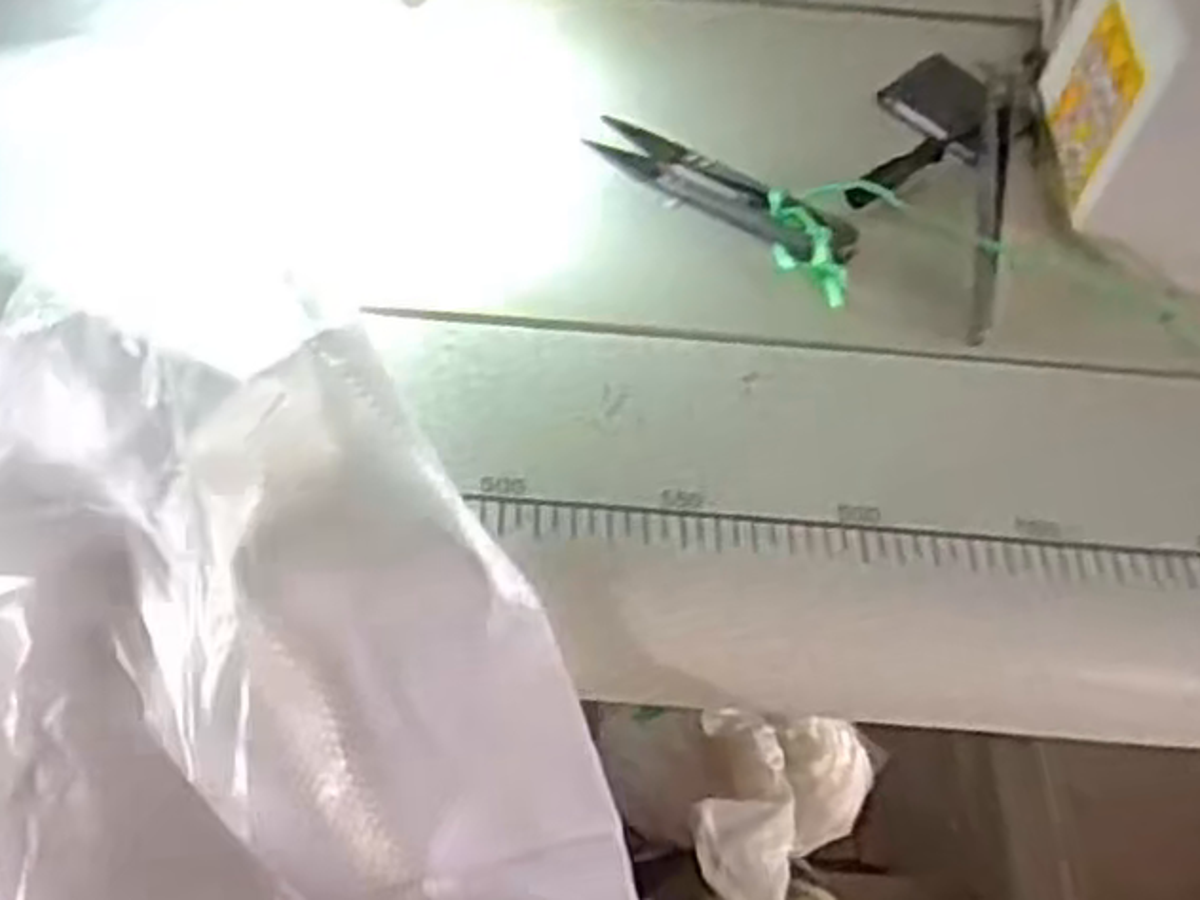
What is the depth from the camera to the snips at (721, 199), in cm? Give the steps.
Opposite edges: (592, 140), (849, 261)
Real span across the view ≈ 9.5 cm
Span in pixels = √((849 - 592)² + (261 - 140)²) = 284 px
Focal length ≈ 1310 px
Depth = focal length × real span / span in pixels = 1310 × 9.5 / 284 = 43.8 cm
